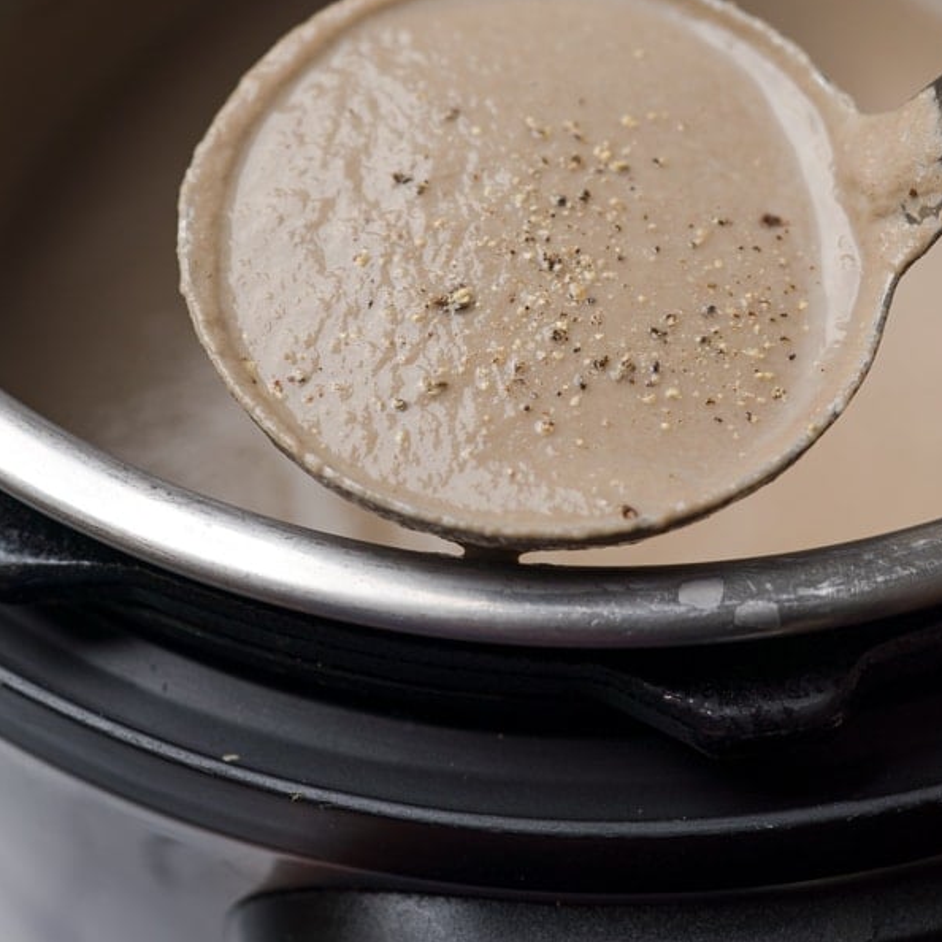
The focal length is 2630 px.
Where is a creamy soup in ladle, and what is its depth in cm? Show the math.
Location: (547, 251)
Edges: (179, 251), (922, 245)
Apparent span = sqrt((922 - 179)^2 + (251 - 245)^2) = 743 px
True span ≈ 9.6 cm
Depth = focal length * true span / apparent span = 2630 * 9.6 / 743 = 34.0 cm
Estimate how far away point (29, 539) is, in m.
0.313
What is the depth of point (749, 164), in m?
0.351
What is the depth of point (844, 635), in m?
0.307
